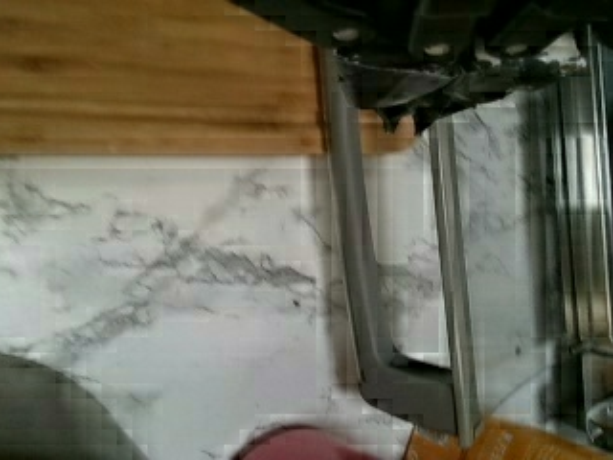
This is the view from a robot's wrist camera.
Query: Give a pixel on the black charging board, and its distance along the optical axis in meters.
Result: No black charging board in view, so I can't say.
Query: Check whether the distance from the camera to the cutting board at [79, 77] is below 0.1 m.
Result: No
